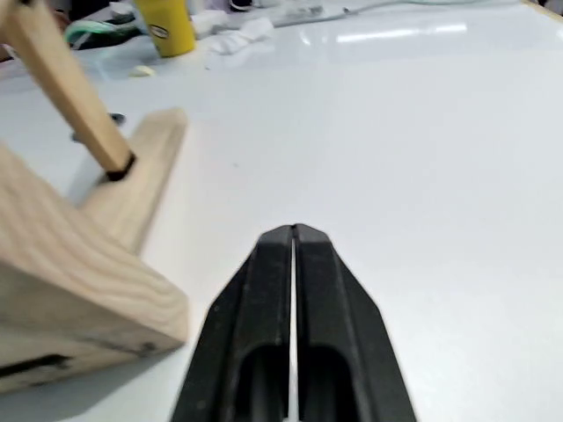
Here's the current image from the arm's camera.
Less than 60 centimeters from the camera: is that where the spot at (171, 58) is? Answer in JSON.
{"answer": true}
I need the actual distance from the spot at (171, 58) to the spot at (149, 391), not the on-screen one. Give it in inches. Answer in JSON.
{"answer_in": 19.5}
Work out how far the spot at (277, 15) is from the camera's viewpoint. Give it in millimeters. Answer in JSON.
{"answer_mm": 534}
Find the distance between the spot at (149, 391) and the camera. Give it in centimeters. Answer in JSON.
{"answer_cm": 11.8}
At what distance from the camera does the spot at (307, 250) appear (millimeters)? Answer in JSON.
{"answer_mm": 77}
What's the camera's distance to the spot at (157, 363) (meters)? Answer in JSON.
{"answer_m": 0.126}
